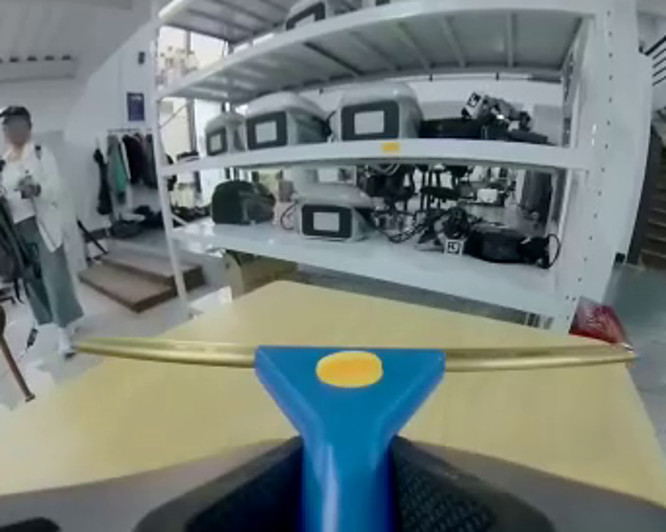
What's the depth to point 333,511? about 0.07 meters
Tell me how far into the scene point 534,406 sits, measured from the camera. about 0.22 meters
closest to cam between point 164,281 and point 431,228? point 431,228
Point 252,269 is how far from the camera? about 1.56 meters
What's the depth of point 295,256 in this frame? about 1.23 meters
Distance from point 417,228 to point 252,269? about 0.88 meters
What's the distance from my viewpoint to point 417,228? about 1.30 meters
